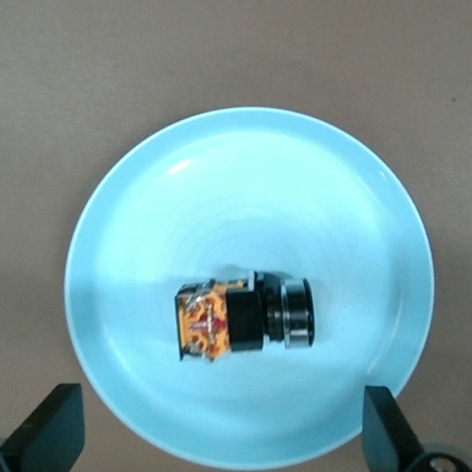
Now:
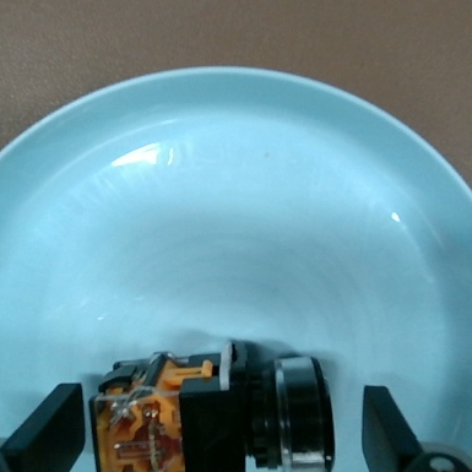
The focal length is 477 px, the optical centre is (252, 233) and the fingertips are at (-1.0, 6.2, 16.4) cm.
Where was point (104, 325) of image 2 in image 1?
[177, 260]
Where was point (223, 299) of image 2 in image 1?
[249, 245]
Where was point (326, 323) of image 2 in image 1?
[312, 259]
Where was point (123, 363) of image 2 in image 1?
[188, 284]
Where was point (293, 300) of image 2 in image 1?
[292, 246]
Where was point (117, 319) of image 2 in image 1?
[184, 257]
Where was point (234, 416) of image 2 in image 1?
[256, 309]
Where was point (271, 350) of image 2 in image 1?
[278, 275]
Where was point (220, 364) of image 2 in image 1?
[248, 282]
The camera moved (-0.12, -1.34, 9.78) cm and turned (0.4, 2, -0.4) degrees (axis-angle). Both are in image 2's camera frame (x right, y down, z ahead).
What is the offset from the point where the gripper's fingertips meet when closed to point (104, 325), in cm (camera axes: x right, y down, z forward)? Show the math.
Same point in image 1: (177, 260)
Lens distortion: small
With the camera's turn undone = (177, 260) rotated by (-0.4, -2, 0.4) degrees = (160, 263)
Disparity in y = 263 - 325 = -62 px
Pixels from centre = 263 - 233 = 30 px
Depth = (focal length · move down - pixels from centre · move ahead) / disparity = (477 · (-1.34) - 30 · 9.78) / (-62) = (-639.18 - 293.4) / (-62) = -932.58 / (-62) = 15.0 cm
Right of the camera = (x - centre x) · depth / focal length = (104 - 252) · 15.0 / 477 = -4.7 cm
Down from the camera = (y - centre y) · depth / focal length = (325 - 233) · 15.0 / 477 = 2.9 cm
Offset = (right, down, depth) - fingertips = (-4.7, 2.9, 15.0) - (-1.0, 6.2, 16.4) = (-3.7, -3.3, -1.4) cm
Between the fingers? no
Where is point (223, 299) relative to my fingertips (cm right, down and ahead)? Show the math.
Same point in image 1: (249, 245)
Lens distortion: small
With the camera's turn undone = (249, 245) rotated by (-0.4, -2, 0.4) degrees = (232, 248)
Disparity in y = 248 - 299 = -51 px
Pixels from centre = 248 - 233 = 15 px
Depth = (focal length · move down - pixels from centre · move ahead) / disparity = (477 · (-1.34) - 15 · 9.78) / (-51) = (-639.18 - 146.7) / (-51) = -785.88 / (-51) = 15.4 cm
Right of the camera = (x - centre x) · depth / focal length = (223 - 252) · 15.4 / 477 = -0.9 cm
Down from the camera = (y - centre y) · depth / focal length = (299 - 233) · 15.4 / 477 = 2.1 cm
Offset = (right, down, depth) - fingertips = (-0.9, 2.1, 15.4) - (-1.0, 6.2, 16.4) = (0.1, -4.1, -1.0) cm
Between the fingers? no
